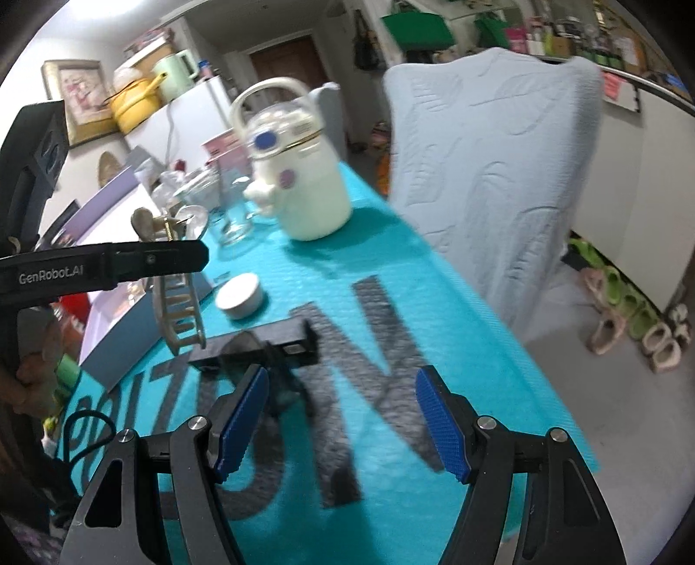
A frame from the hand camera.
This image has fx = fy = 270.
further back: the spot at pixel column 304, row 84 or the spot at pixel column 443, row 414 = spot at pixel column 304, row 84
nearest to cam (the spot at pixel column 375, row 70|the spot at pixel column 129, row 209) = spot at pixel column 129, row 209
distance camera to the spot at pixel column 131, row 346 (cm) = 25.8
distance the spot at pixel column 513, row 216 to the spot at pixel column 443, row 414 (cm) = 25.1
closest between the spot at pixel column 244, row 87 and the spot at pixel column 513, row 216 = spot at pixel column 513, row 216
3D dist the spot at pixel column 131, row 346 to the spot at pixel column 304, row 84 (cm) = 406.7
Euclidean distance the spot at pixel column 244, row 87 to the spot at pixel column 375, row 70 (cm) = 211.8
